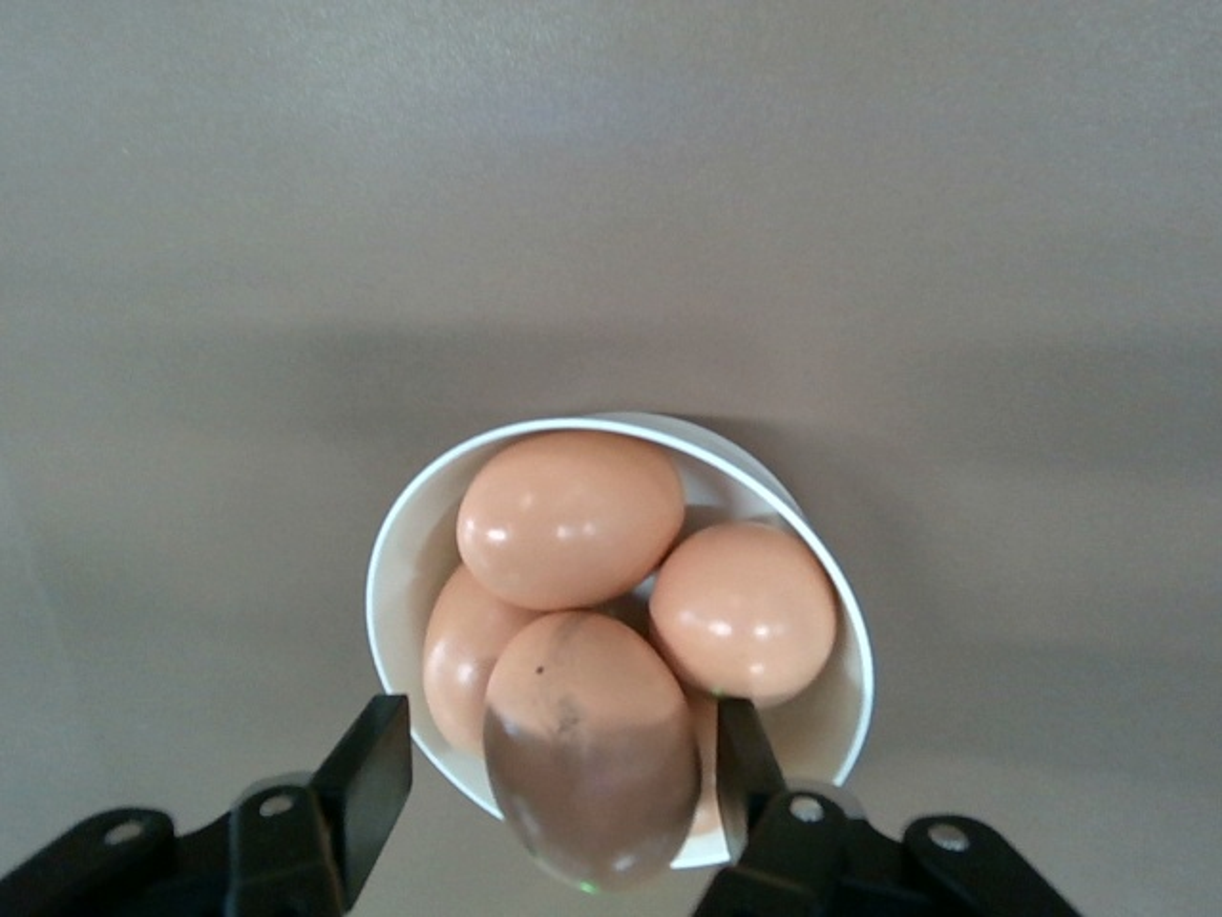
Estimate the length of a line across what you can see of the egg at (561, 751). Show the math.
Real size ≈ 4.3 cm
Edge pixels: (484, 751), (697, 751)
Apparent size = 697 − 484 = 213 px
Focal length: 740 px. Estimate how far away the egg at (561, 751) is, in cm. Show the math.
Distance = focal length × real size ÷ apparent size = 740 × 4.3 ÷ 213 = 14.9 cm
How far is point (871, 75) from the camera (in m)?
0.158
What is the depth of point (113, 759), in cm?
31.0
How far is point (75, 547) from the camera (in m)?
0.272
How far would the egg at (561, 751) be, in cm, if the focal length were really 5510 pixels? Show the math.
Distance = focal length × real size ÷ apparent size = 5510 × 4.3 ÷ 213 = 111.2 cm
